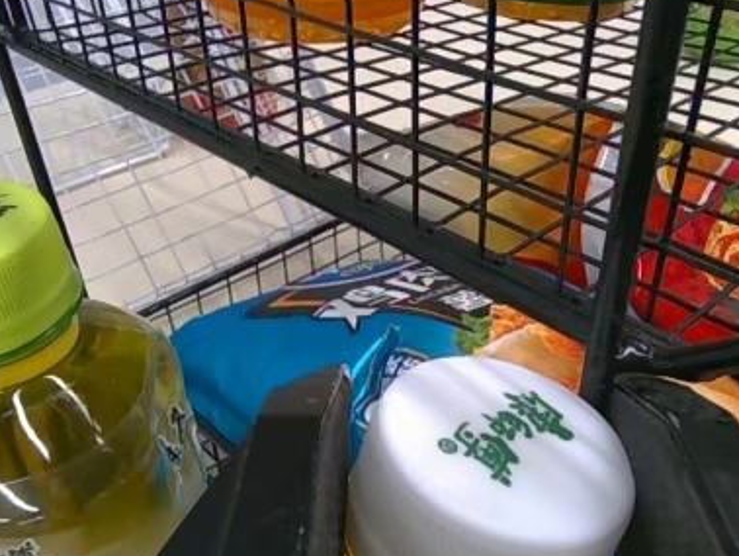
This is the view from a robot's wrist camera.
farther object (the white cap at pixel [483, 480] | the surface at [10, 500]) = the surface at [10, 500]
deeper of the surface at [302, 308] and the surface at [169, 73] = the surface at [302, 308]
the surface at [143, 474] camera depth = 6 inches
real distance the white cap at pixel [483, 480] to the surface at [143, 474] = 3 inches
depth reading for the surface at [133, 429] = 6 inches
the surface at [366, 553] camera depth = 3 inches
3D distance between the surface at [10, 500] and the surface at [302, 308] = 5 inches
